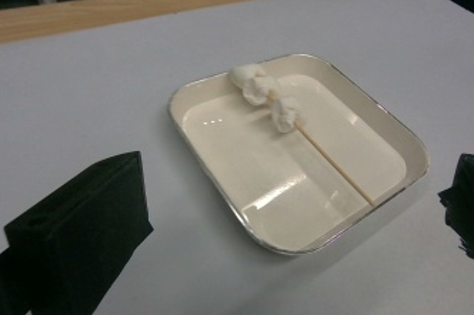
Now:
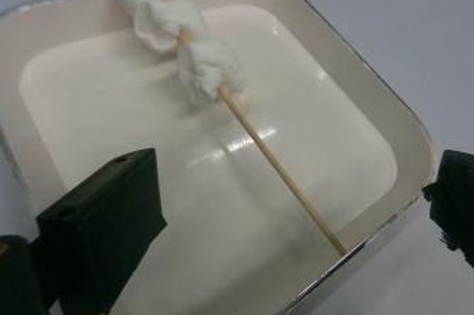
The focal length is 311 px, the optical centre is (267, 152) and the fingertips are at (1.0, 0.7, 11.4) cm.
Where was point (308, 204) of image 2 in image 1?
[352, 181]
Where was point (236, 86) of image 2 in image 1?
[302, 120]
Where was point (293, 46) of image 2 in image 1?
[330, 97]
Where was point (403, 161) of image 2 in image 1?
[409, 163]
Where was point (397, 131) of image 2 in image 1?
[404, 145]
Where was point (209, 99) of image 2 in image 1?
[290, 128]
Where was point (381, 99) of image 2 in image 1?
[392, 125]
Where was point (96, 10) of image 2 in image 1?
[217, 84]
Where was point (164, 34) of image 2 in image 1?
[261, 95]
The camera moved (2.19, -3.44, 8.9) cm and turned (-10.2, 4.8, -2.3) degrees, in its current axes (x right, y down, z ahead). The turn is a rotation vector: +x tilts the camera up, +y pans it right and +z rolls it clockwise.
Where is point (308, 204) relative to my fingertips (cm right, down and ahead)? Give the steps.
In image 1: (352, 181)
Lens distortion: small
With the camera's turn undone = (352, 181) rotated by (10.2, -4.8, 2.3) degrees = (324, 128)
Shift in y = 128 - 204 = -76 px
Pixels from centre = 128 - 152 = -24 px
Depth = (focal length * move down - pixels from centre * move ahead) / shift = (311 * (-3.44) - (-24) * 8.9) / (-76) = (-1069.84 - (-213.6)) / (-76) = -856.24 / (-76) = 11.3 cm
Right of the camera = (x - centre x) * depth / focal length = (308 - 267) * 11.3 / 311 = 1.5 cm
Down from the camera = (y - centre y) * depth / focal length = (204 - 152) * 11.3 / 311 = 1.9 cm
From the fingertips = (right, down, depth) - fingertips = (1.5, 1.9, 11.3) - (1.0, 0.7, 11.4) = (0.5, 1.2, -0.1) cm
Would closing now pinch that exact spot? maybe
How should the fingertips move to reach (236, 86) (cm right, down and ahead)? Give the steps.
In image 1: (302, 120)
Lens distortion: small
With the camera's turn undone = (302, 120) rotated by (10.2, -4.8, 2.3) degrees = (279, 64)
Shift in x = 279 - 236 = 43 px
Pixels from centre = 279 - 267 = 12 px
Depth = (focal length * move right - pixels from centre * move ahead) / shift = (311 * 2.19 - 12 * 8.9) / 43 = (681.09 - 106.8) / 43 = 574.29 / 43 = 13.4 cm
Right of the camera = (x - centre x) * depth / focal length = (236 - 267) * 13.4 / 311 = -1.3 cm
Down from the camera = (y - centre y) * depth / focal length = (86 - 152) * 13.4 / 311 = -2.8 cm
From the fingertips = (right, down, depth) - fingertips = (-1.3, -2.8, 13.4) - (1.0, 0.7, 11.4) = (-2.3, -3.5, 2.0) cm
Would closing now pinch that exact spot? no
